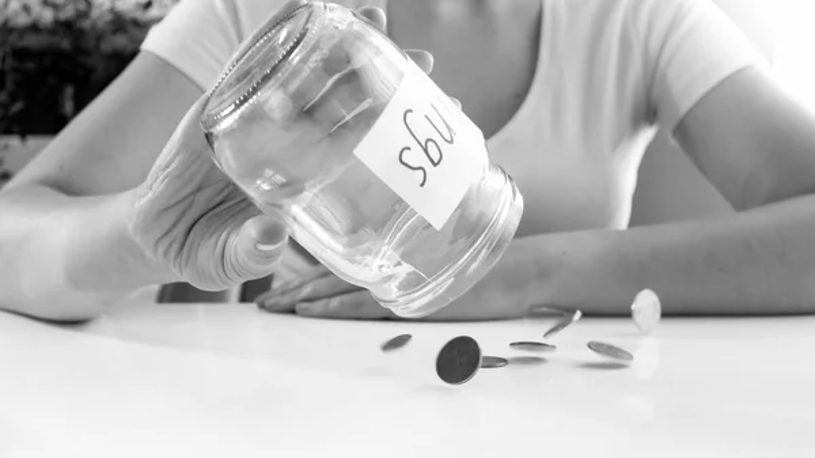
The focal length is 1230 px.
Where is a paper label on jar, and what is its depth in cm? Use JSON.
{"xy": [424, 148], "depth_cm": 49.3}
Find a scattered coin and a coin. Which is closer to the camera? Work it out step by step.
Scattered coin: at (533, 347), depth ~ 62.7 cm
Coin: at (458, 360), depth ~ 56.0 cm
Comparison: 56.0 < 62.7
Closer: coin
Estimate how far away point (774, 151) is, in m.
0.84
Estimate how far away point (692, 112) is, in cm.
92.2
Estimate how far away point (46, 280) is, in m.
0.70
